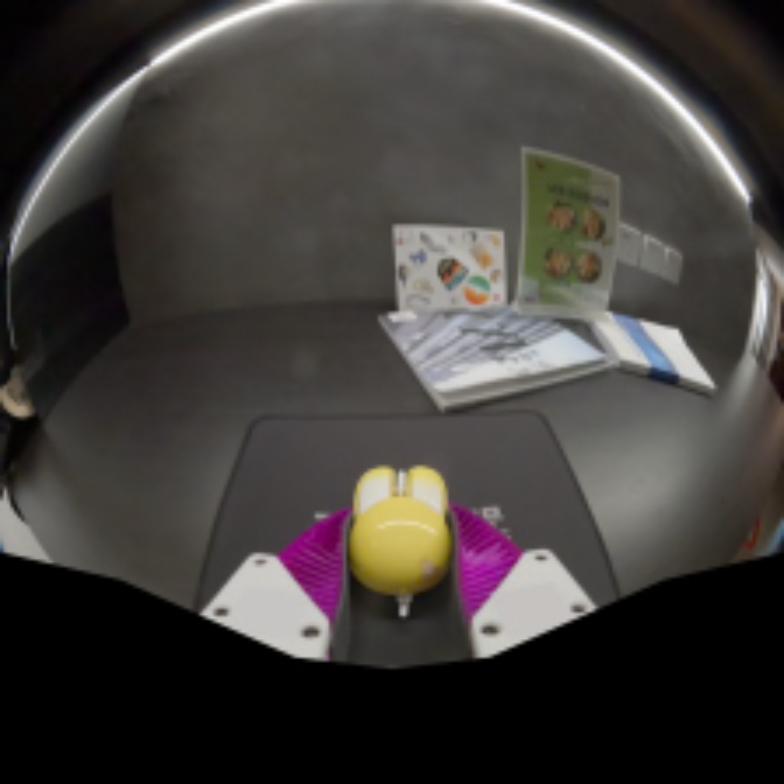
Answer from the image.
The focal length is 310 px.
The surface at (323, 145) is 309 millimetres above the table.
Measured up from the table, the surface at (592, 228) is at 199 millimetres.
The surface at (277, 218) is 172 millimetres above the table.
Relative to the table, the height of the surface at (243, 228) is 166 millimetres.
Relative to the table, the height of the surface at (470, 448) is 0 millimetres.
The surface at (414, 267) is 77 millimetres above the table.
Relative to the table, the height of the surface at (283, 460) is 0 millimetres.
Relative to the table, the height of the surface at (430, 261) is 87 millimetres.
